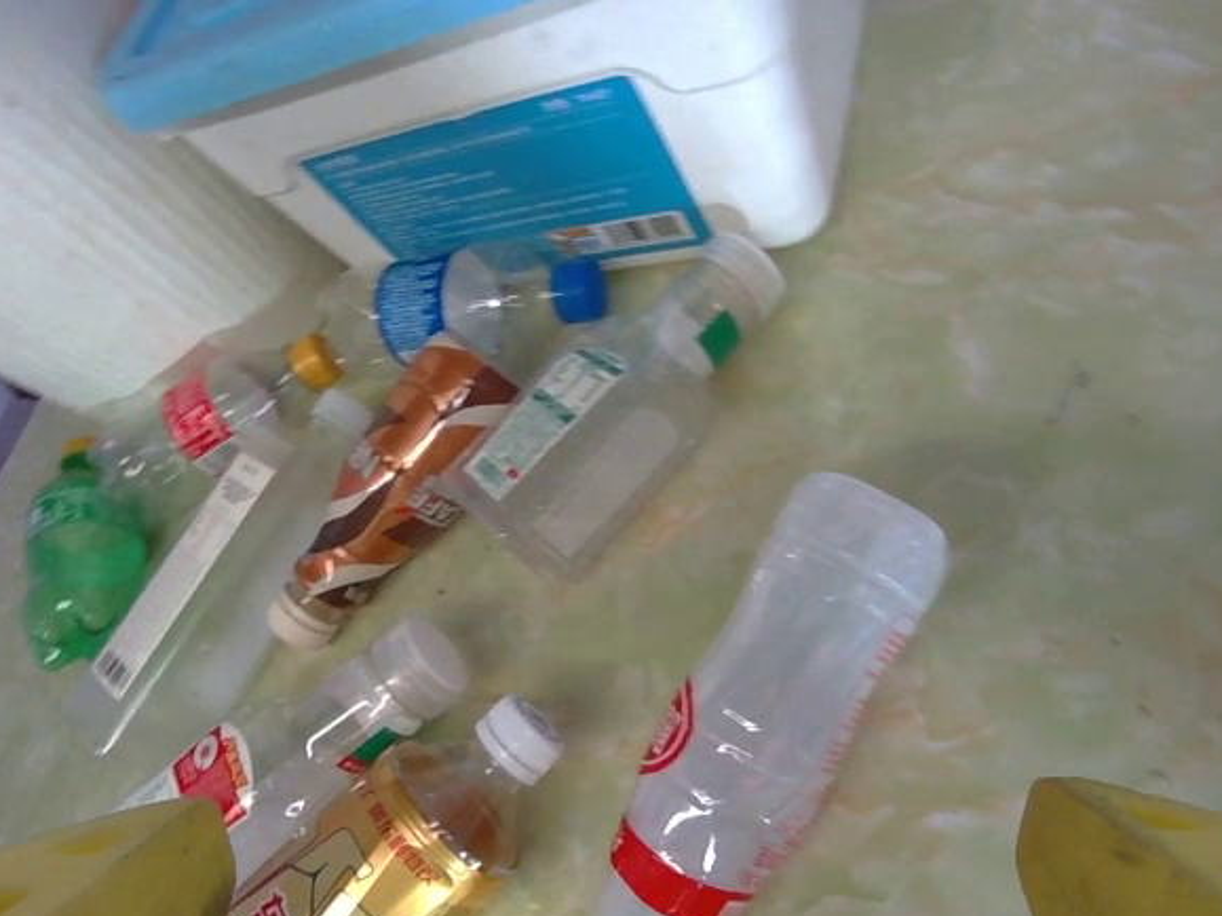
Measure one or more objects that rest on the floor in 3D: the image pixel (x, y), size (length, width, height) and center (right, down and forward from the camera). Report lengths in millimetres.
- clear plastic bottle: [617, 412]; [158, 44, 62]; [12, -23, 350] mm

